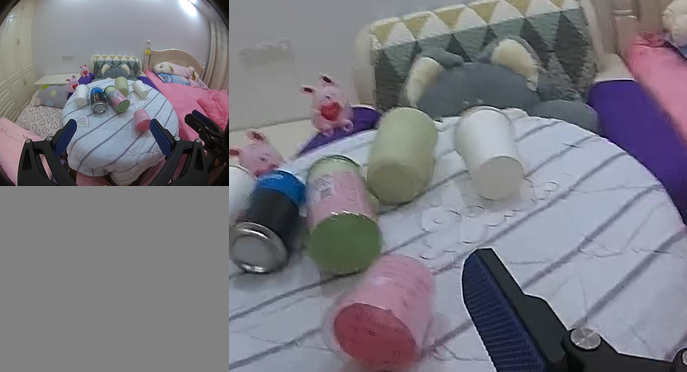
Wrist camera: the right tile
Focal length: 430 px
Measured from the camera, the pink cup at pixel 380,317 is 24.5 centimeters away.
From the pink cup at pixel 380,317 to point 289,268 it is 17.9 centimeters.
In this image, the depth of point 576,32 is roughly 110.7 centimeters.
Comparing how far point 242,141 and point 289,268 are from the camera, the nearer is point 289,268.
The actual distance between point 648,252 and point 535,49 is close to 90.6 centimeters.
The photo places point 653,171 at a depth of 67.9 centimeters.
